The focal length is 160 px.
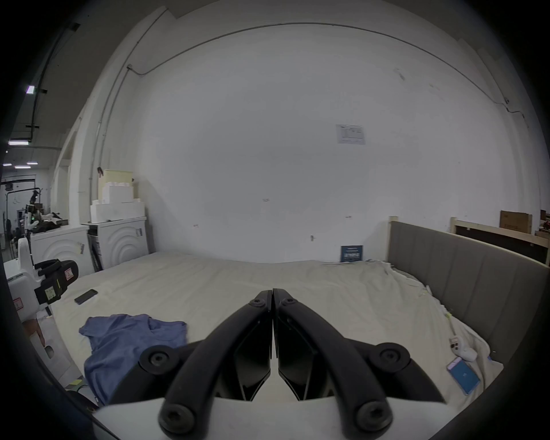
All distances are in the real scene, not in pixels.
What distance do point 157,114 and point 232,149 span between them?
1233 mm

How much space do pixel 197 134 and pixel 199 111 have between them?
0.257 m

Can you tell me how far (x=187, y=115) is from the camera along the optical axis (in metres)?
1.249

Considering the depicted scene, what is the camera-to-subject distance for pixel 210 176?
1265 mm

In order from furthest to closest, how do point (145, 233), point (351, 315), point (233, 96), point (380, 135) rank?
point (145, 233), point (233, 96), point (380, 135), point (351, 315)

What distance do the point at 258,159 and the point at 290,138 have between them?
29.1cm

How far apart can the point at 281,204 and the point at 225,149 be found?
65.3 centimetres

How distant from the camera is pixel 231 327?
6.2 cm

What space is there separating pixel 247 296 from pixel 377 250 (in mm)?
1022

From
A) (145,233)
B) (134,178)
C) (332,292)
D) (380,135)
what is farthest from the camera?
(134,178)

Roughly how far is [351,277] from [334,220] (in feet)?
1.496

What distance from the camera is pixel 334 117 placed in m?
1.060

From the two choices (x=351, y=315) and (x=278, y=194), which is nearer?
(x=351, y=315)

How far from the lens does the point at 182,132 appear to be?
127.3 cm

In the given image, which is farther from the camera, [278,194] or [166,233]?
[166,233]

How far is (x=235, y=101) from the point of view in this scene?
1.163m

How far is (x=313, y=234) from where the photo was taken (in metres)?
1.178

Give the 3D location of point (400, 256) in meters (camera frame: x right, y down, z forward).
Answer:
(0.779, 0.225, 0.805)

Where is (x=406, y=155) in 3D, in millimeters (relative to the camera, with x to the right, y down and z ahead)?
(1088, -538, 986)

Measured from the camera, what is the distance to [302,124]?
43.59 inches

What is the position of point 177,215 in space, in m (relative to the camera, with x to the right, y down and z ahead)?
(-0.926, -0.046, 1.358)

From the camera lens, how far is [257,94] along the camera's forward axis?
112.9 centimetres

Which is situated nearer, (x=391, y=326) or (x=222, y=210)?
(x=391, y=326)
